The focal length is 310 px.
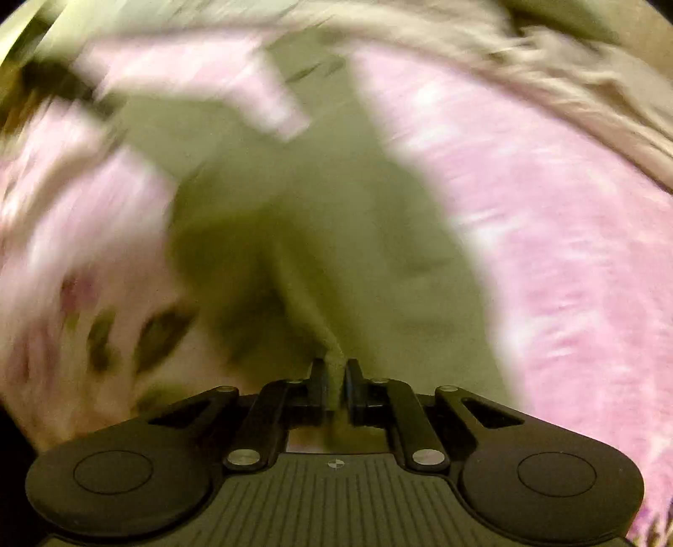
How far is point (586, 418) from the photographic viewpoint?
0.606ft

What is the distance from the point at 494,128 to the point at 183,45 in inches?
23.38

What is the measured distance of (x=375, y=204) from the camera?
0.26 metres

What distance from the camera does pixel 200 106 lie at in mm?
319

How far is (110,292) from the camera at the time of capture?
0.20m

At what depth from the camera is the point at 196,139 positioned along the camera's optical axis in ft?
0.83

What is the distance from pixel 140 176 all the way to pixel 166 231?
98mm

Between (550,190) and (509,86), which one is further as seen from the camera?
(509,86)

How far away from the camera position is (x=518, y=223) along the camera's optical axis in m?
0.27

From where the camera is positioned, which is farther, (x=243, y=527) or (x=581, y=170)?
(x=581, y=170)

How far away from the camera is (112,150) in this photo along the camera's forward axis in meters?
0.28

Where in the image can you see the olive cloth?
[320, 219]

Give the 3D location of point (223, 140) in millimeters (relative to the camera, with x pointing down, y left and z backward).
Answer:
(-140, 105, -255)

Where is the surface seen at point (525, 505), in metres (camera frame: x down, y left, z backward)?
(0.039, -0.034, -0.039)

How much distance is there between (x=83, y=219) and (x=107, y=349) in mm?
160

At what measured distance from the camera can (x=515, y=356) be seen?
20.6 cm

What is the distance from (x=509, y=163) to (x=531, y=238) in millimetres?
113

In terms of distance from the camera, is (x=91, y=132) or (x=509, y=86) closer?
(x=91, y=132)
